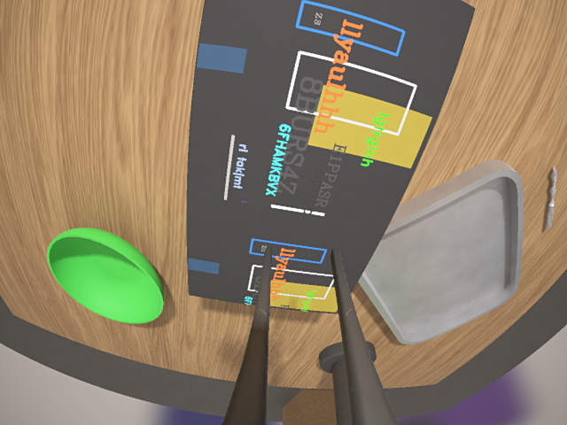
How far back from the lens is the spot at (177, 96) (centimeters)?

About 19.3 cm

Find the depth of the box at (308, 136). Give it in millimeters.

About 154 mm

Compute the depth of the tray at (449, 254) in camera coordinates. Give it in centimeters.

About 28.8 cm

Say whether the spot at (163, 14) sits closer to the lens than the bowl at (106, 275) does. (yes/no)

Yes

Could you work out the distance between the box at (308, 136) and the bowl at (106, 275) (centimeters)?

About 29.8 cm

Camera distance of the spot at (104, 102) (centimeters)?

About 19.1 cm

